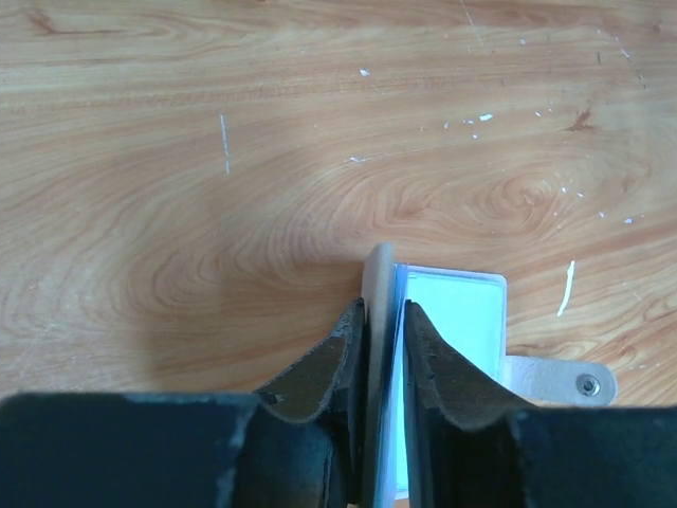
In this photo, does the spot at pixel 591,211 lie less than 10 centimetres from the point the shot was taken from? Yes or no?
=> no
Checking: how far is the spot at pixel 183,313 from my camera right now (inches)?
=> Depth: 6.8 inches.
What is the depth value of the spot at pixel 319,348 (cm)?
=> Around 10.3 centimetres.
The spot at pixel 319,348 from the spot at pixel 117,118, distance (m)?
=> It comes to 0.118 metres.
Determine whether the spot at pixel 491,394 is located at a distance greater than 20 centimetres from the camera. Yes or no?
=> no
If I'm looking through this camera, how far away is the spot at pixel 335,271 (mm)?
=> Close to 195 millimetres.
